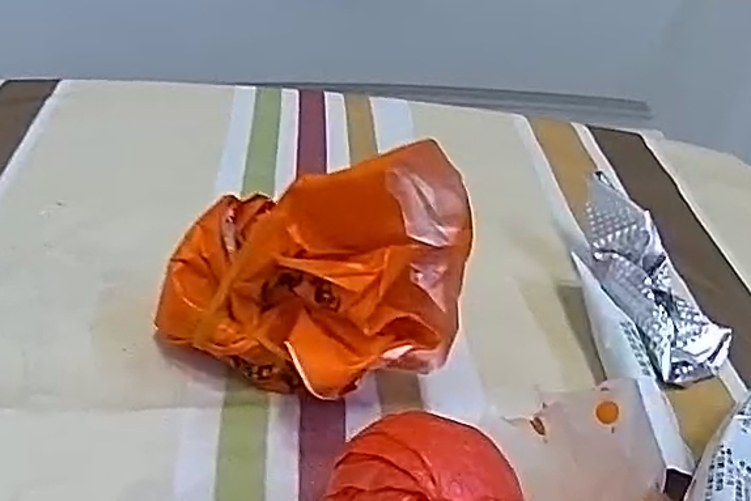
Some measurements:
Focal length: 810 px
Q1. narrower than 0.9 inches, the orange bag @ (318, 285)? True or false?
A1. false

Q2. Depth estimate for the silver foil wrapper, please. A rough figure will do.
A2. 10 inches

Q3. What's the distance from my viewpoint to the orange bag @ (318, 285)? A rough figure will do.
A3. 7 inches

